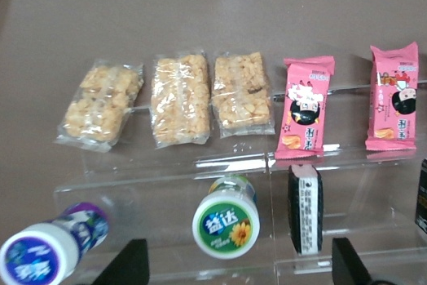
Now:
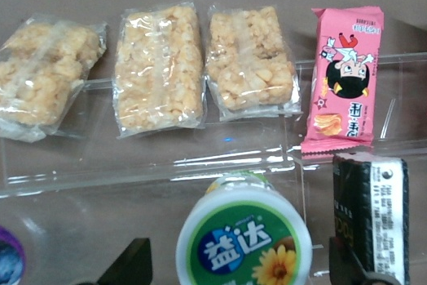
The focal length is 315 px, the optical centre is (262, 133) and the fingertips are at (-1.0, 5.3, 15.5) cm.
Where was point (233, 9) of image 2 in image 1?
[231, 54]
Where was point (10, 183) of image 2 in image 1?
[87, 175]
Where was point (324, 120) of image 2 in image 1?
[289, 139]
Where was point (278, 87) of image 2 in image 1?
[258, 117]
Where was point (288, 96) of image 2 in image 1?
[266, 122]
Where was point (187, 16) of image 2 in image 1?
[198, 63]
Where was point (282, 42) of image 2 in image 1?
[264, 81]
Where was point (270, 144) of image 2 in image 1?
[257, 149]
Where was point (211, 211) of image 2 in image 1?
[208, 205]
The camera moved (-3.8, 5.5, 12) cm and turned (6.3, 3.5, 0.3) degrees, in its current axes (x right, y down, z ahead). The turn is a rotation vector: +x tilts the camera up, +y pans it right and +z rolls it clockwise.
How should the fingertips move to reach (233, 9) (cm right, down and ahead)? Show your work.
In image 1: (231, 54)
Lens distortion: small
With the camera's turn undone = (231, 54) rotated by (-6.3, -3.5, -0.3) degrees = (212, 90)
Shift in y = 90 - 9 = 81 px
Pixels from centre = 90 - 133 = -43 px
Depth = (focal length * move down - pixels from centre * move ahead) / shift = (315 * 5.5 - (-43) * 12) / 81 = (1732.5 - (-516)) / 81 = 2248.5 / 81 = 27.8 cm
Right of the camera = (x - centre x) * depth / focal length = (233 - 262) * 27.8 / 315 = -2.6 cm
Down from the camera = (y - centre y) * depth / focal length = (9 - 133) * 27.8 / 315 = -10.9 cm
From the fingertips = (right, down, depth) - fingertips = (-2.6, -10.9, 27.8) - (-1.0, 5.3, 15.5) = (-1.6, -16.2, 12.3) cm
Is that point where the fingertips would close? no
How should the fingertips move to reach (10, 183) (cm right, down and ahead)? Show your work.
In image 1: (87, 175)
Lens distortion: small
With the camera's turn undone = (87, 175) rotated by (-6.3, -3.5, -0.3) degrees = (57, 214)
Shift in x = 57 - 10 = 47 px
Pixels from centre = 57 - 262 = -205 px
Depth = (focal length * move right - pixels from centre * move ahead) / shift = (315 * (-3.8) - (-205) * 12) / 47 = (-1197 - (-2460)) / 47 = 1263 / 47 = 26.9 cm
Right of the camera ~ -21.9 cm
Down from the camera ~ 4.3 cm
From the fingertips = (right, down, depth) - fingertips = (-21.9, 4.3, 26.9) - (-1.0, 5.3, 15.5) = (-20.9, -1.0, 11.4) cm
Is that point where the fingertips would close? no
